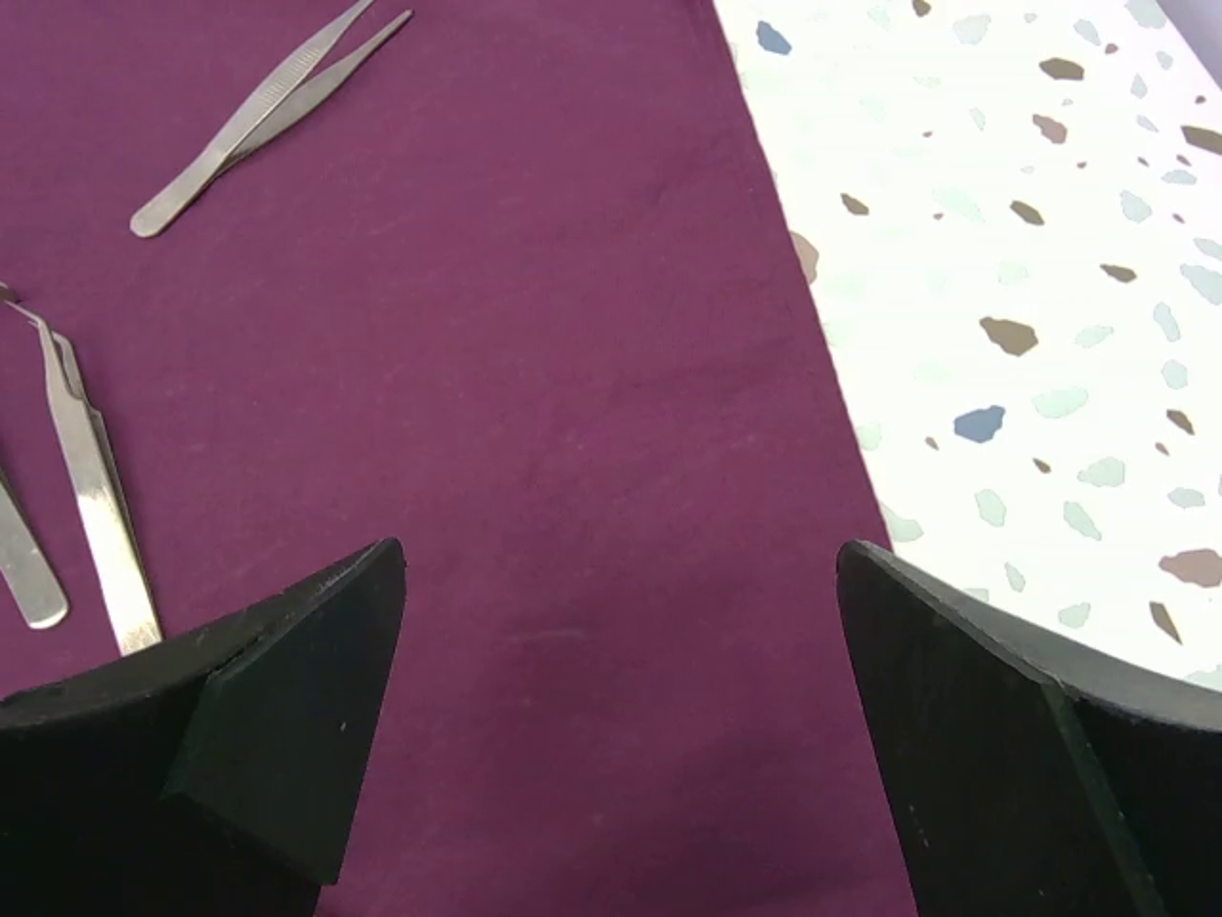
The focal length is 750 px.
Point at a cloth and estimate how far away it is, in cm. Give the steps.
Position in the image: (489, 319)
Endpoints: (117, 458), (858, 458)
Apparent size = 858 - 117 = 741 px
Physical size ≈ 20.8 cm
Distance from the camera = focal length × physical size / apparent size = 750 × 20.8 / 741 = 21.1 cm
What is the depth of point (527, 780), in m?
0.176
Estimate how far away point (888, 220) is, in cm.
26.8
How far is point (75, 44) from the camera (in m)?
0.269
